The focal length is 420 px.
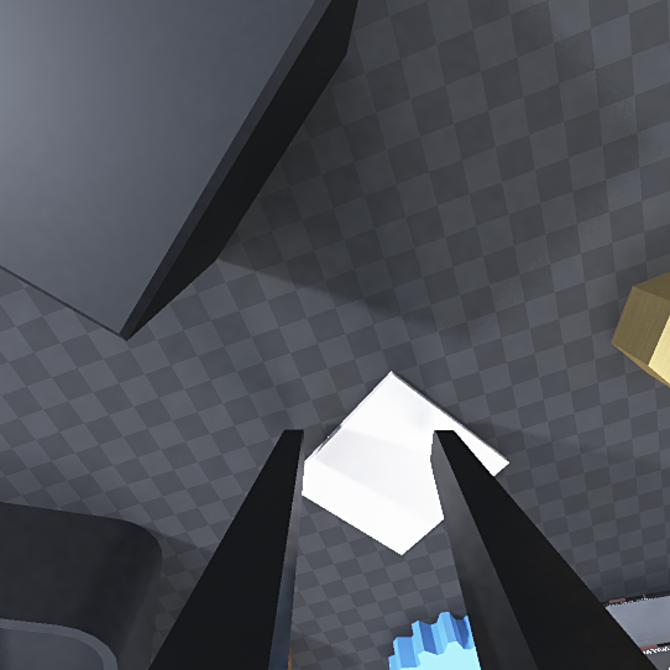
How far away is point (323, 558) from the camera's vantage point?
166 mm

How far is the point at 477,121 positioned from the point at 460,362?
69 millimetres

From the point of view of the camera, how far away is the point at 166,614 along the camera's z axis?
0.175m

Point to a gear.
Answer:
(436, 654)

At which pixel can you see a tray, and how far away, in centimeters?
[72,596], 12.8 centimeters

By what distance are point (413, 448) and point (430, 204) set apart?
0.079 metres

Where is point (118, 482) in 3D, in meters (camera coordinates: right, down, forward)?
(-0.076, 0.052, 0.149)

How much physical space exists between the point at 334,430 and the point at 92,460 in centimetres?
8.4

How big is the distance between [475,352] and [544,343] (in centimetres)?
2.2

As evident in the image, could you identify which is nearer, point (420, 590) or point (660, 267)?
point (660, 267)

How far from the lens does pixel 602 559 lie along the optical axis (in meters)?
0.170

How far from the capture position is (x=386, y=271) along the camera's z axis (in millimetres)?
123

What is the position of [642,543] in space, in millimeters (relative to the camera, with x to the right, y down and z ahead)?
(123, 83, 168)

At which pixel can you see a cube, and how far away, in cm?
(145, 131), 5.3 cm

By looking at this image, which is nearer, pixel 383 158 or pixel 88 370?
pixel 383 158

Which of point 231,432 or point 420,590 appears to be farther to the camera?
point 420,590

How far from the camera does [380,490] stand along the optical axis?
0.150 meters

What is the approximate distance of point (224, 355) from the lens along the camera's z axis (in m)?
0.132

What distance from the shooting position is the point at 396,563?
0.168m

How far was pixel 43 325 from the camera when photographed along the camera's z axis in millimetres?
127

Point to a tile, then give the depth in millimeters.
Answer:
(387, 465), 146 millimeters
